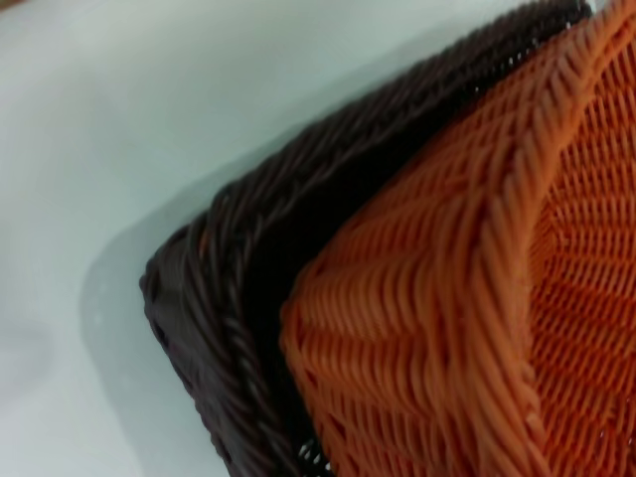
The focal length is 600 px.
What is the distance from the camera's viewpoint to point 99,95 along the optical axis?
0.781 ft

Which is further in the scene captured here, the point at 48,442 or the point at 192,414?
the point at 192,414

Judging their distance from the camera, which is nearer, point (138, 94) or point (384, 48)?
point (138, 94)

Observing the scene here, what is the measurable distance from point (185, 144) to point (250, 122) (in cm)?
3.7

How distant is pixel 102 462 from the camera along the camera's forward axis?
25.9cm

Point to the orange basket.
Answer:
(477, 298)

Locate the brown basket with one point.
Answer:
(248, 268)

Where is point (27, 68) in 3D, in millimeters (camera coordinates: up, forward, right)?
(62, 219, -107)

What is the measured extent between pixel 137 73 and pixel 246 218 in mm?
105

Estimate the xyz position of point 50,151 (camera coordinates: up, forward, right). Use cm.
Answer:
(3.3, 22.8, -10.3)

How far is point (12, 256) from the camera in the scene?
0.224 metres

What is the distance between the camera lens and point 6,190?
220 millimetres

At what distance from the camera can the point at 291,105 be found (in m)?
0.304

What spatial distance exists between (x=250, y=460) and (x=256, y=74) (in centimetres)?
17.7

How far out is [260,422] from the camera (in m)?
0.188

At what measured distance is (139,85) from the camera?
24.8 cm

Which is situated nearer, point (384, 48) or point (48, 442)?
point (48, 442)

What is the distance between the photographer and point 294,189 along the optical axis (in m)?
0.194

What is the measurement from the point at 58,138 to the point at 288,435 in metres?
0.139
